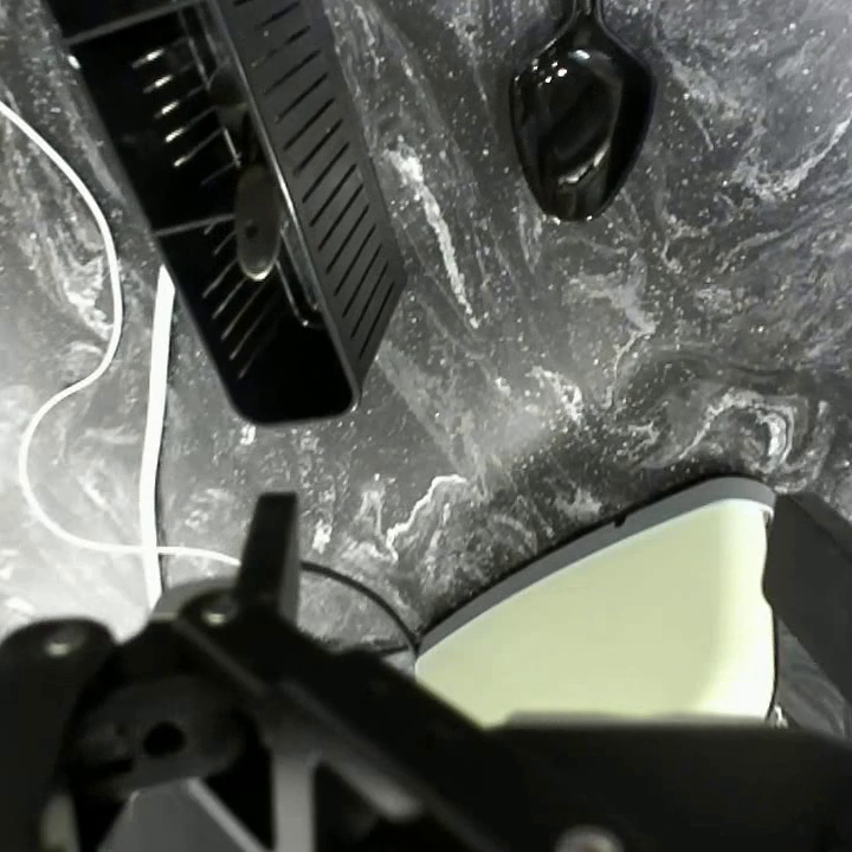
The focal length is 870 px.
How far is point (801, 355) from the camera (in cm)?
41.3
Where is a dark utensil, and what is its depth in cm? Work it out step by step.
Location: (582, 90)
Edges: (522, 67), (636, 158)
Apparent size = sqrt((636 - 522)^2 + (158 - 67)^2) = 146 px
Physical size ≈ 6.3 cm
Distance from the camera = focal length * physical size / apparent size = 870 * 6.3 / 146 = 37.5 cm
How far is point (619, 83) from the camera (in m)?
0.362
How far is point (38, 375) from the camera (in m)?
0.562
